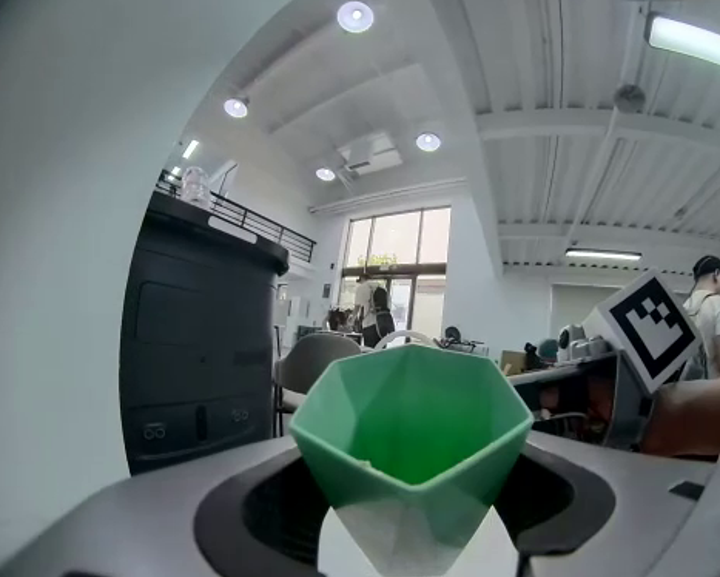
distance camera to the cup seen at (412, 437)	0.10 m
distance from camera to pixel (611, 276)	2.98 m
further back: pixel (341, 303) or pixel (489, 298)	Pixel (341, 303)
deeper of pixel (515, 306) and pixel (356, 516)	Pixel (515, 306)
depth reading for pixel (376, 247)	6.17 m
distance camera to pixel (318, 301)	6.58 m
